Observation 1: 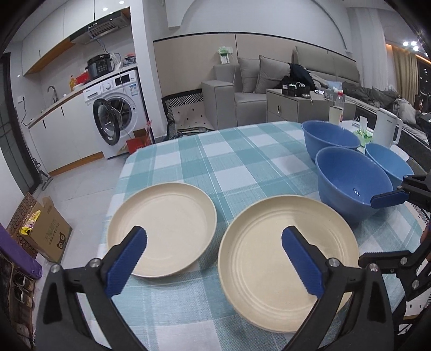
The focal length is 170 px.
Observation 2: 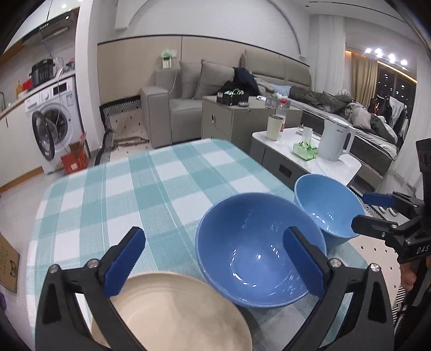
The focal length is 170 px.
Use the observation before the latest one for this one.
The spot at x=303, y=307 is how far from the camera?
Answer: About 13.6 centimetres.
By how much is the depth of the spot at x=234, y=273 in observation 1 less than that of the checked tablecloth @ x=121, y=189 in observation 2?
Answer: 17.9 centimetres.
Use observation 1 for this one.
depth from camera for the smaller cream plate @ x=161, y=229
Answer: About 26.8 centimetres.
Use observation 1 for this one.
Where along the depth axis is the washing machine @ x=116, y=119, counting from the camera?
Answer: About 113.0 centimetres.
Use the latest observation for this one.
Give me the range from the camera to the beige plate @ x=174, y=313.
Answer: About 15.8 centimetres.
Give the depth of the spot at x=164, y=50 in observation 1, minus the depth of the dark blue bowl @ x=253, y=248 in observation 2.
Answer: 126.6 centimetres.
